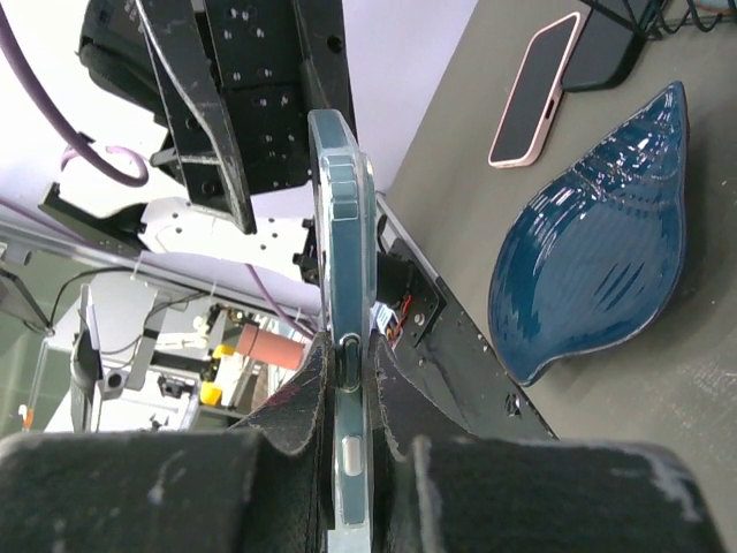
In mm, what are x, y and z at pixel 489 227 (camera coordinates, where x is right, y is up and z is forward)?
(127, 55, 472)

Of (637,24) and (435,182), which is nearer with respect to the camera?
(637,24)

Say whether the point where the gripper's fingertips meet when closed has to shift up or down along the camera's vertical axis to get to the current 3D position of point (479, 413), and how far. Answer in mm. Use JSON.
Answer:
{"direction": "down", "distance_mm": 96}

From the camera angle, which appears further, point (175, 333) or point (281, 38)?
point (175, 333)

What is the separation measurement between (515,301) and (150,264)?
69.3 cm

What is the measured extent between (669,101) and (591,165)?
6.1 centimetres

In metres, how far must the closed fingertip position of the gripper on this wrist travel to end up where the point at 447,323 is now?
0.35

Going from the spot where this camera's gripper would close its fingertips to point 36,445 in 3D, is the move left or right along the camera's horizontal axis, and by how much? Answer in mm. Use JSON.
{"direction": "left", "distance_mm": 22}

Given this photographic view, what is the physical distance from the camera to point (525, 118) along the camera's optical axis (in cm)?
45.1

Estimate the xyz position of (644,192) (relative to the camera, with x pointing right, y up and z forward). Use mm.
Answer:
(175, 55, 283)

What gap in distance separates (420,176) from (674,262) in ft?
1.56

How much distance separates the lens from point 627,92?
1.154 ft

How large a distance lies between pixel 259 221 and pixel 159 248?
119mm

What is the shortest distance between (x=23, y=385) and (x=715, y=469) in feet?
11.69

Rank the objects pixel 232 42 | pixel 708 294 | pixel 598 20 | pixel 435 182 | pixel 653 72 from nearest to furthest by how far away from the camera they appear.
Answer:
1. pixel 232 42
2. pixel 708 294
3. pixel 653 72
4. pixel 598 20
5. pixel 435 182

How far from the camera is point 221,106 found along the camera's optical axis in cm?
17.5

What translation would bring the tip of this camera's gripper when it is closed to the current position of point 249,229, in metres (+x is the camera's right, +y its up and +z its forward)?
(-0.039, 0.038, 0.013)

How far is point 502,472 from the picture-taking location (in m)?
0.03

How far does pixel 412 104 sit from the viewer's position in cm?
77.9

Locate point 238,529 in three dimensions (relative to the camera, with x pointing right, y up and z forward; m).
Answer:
(-0.009, -0.017, 0.030)

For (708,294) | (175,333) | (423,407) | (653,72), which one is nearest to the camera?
(423,407)

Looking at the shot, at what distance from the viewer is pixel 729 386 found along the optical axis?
0.23 meters

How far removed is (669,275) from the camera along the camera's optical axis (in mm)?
244

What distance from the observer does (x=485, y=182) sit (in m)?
0.51

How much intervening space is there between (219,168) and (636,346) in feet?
0.87

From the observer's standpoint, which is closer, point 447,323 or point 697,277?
point 697,277

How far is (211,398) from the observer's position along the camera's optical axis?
261.4 cm
